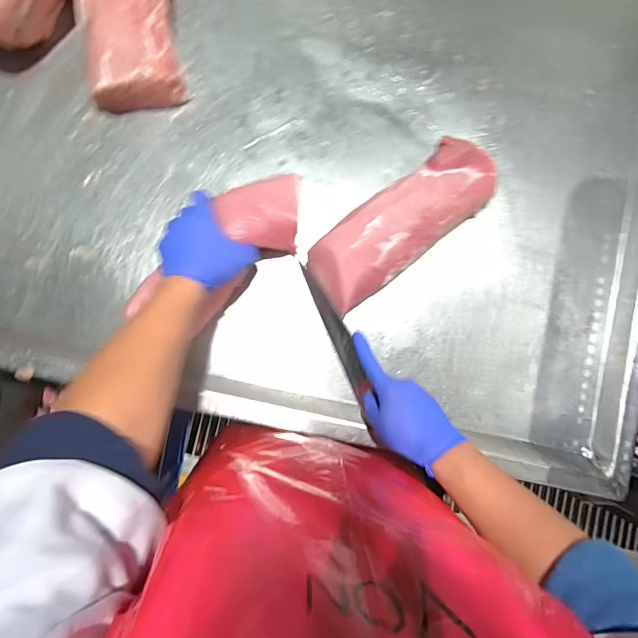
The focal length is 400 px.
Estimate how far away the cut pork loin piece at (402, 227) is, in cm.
55.8
